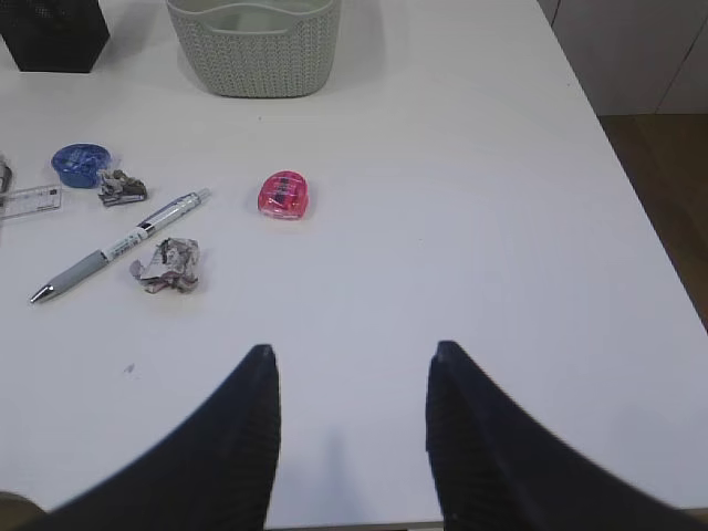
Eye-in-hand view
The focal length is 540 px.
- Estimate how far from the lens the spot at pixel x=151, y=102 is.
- Roughly 52.4 centimeters from the viewpoint.
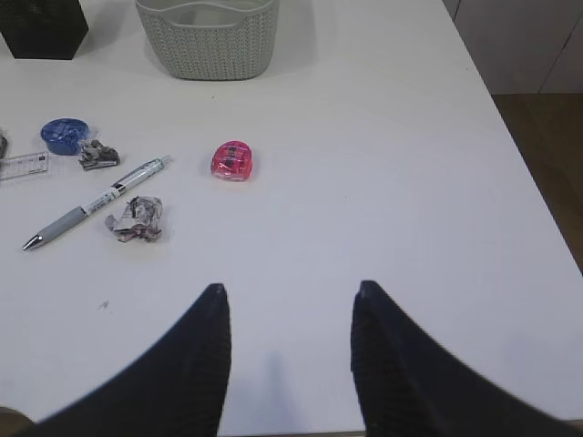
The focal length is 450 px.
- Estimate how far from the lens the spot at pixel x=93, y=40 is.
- Roughly 57.8 centimeters from the viewpoint.
